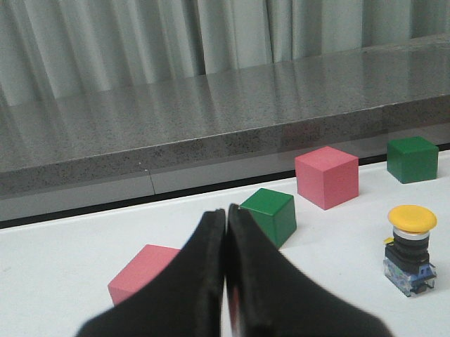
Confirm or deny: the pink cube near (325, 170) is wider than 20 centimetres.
No.

